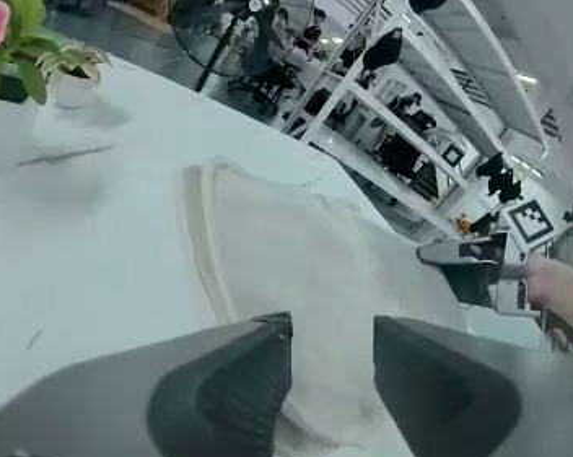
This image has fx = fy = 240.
Which is the far one, pixel (394, 158) or pixel (235, 221)? Tell me briefly. Looks like pixel (394, 158).
Pixel (497, 270): how much farther than pixel (326, 353)? Tell me briefly. Something like 5 centimeters.
For pixel (511, 140) and pixel (432, 0), which is farther from the camera? Tell me briefly. I'd go with pixel (511, 140).
